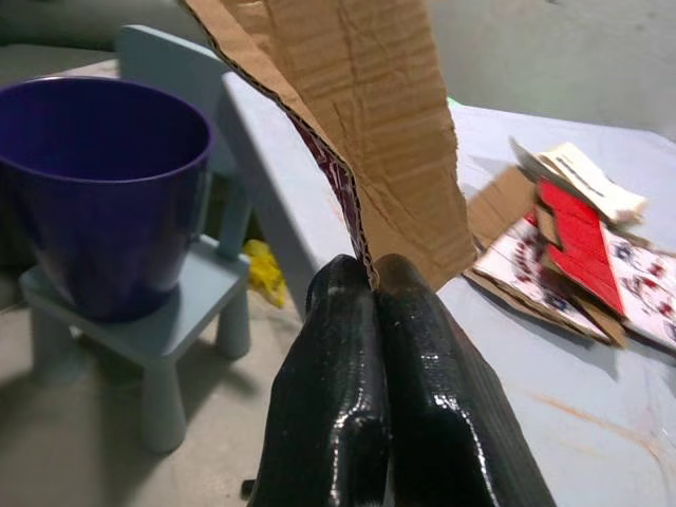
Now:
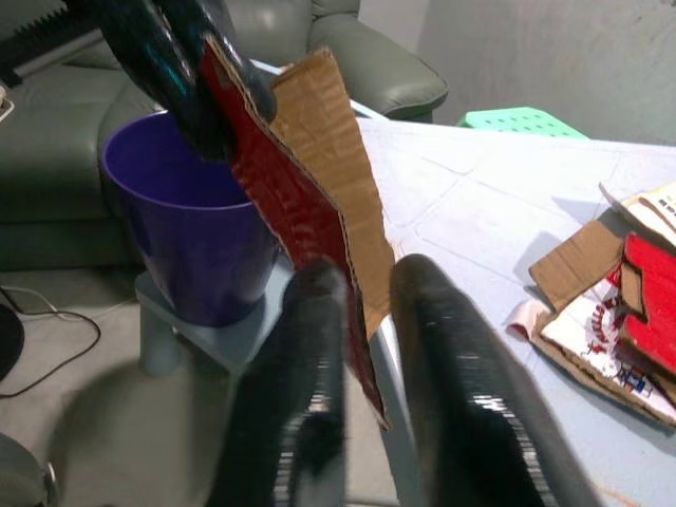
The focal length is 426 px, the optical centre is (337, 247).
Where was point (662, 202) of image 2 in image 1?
[558, 159]
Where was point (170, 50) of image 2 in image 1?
moved
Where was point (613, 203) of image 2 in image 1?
[521, 156]
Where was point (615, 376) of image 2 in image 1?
[541, 300]
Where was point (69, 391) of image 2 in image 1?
out of view
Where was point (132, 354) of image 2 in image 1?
[22, 366]
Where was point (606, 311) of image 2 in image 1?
[526, 247]
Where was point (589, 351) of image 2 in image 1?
[517, 280]
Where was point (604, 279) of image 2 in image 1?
[523, 219]
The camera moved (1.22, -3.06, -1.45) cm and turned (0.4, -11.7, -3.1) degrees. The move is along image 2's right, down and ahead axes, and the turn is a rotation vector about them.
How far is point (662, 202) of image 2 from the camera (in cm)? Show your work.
In image 1: (558, 159)
Lens distortion: small
Corrected for the turn = (558, 159) rotated by (-0.4, 11.7, 3.1) degrees = (688, 166)
Disparity in y = 166 - 202 = -36 px
Pixels from centre = 166 - 247 = -81 px
Depth = (focal length * move down - pixels from centre * move ahead) / disparity = (426 * (-3.06) - (-81) * (-1.45)) / (-36) = (-1303.56 - 117.45) / (-36) = -1421.01 / (-36) = 39.5 cm
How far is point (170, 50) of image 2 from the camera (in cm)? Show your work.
In image 1: it moved, so can't triangulate
Depth by eye ≈ 12.2 cm
